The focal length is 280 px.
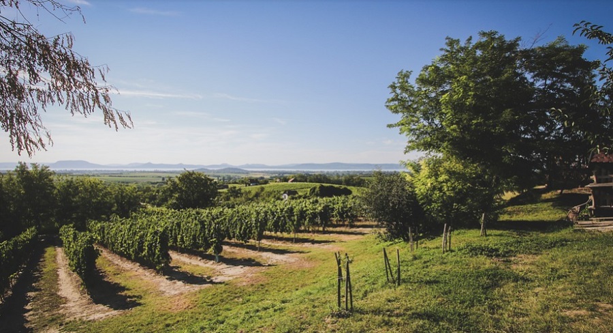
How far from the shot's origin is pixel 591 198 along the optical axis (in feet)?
59.6

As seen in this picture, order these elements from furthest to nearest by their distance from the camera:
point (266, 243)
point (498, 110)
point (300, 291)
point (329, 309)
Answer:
point (266, 243), point (498, 110), point (300, 291), point (329, 309)

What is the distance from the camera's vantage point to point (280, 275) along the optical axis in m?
17.2

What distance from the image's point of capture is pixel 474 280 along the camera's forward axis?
9.95 m

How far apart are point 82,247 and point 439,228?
25.1 metres

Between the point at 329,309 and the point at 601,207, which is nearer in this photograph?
the point at 329,309

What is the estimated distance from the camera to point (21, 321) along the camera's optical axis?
1274cm

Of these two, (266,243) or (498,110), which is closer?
(498,110)

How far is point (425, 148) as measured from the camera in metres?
20.1

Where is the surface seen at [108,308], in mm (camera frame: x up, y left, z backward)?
(-6986, 9781, -13773)

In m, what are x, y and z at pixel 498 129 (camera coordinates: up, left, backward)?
(2.24, -11.63, -16.84)

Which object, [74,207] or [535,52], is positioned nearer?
[535,52]

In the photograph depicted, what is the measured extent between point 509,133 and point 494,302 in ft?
47.7

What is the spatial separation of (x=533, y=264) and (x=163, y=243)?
815 inches

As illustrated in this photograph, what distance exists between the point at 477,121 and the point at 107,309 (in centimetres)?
2280

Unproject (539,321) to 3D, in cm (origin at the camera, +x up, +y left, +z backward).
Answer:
(-392, -588, -705)

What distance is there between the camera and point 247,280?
54.3ft

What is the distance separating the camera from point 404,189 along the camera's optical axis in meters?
19.5

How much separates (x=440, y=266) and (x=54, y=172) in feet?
202

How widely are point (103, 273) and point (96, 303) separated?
23.5ft

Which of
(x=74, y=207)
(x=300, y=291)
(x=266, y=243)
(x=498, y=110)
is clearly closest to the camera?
(x=300, y=291)

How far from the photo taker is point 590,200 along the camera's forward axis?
18609 mm

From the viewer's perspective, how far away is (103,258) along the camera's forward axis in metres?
25.2
